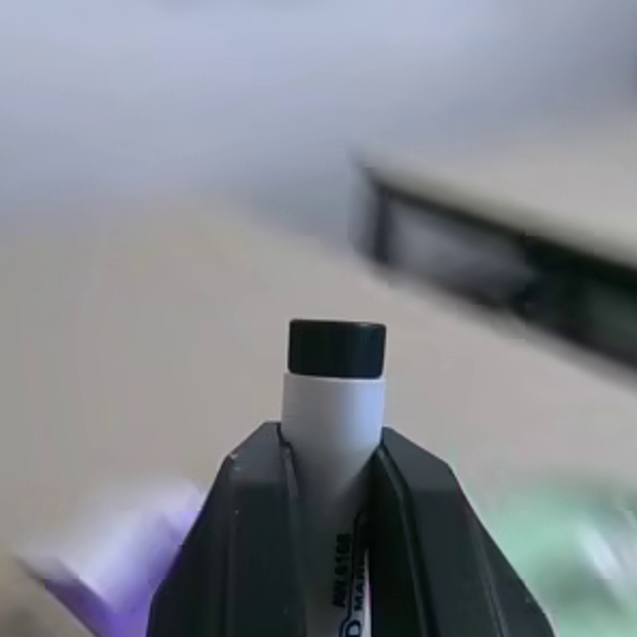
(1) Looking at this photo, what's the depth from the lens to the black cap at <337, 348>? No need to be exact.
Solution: I'd estimate 0.12 m.
